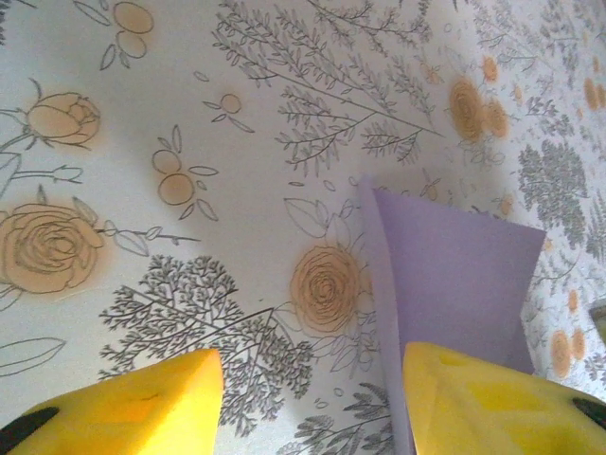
Please give distance of the spot at pixel (543, 352) from the flowered table at (190, 142). No need to be exact.
=> 0.31 m.
Work out how far the spot at pixel (152, 165) is from the camera's viewpoint. No need to be exact.
=> 0.13 m.
Say which is nearer to the lens: the spot at pixel (307, 173) or the spot at pixel (484, 36).
=> The spot at pixel (307, 173).
Work out how far the flowered table at (190, 142) is from the camera's viewpoint. No need to be exact.
=> 0.14 m.
which is deeper the spot at pixel (267, 98) or the spot at pixel (176, 59)
=> The spot at pixel (267, 98).
What's the distance to the spot at pixel (543, 352) from the camera position? No need to be exact.
=> 0.29 m.
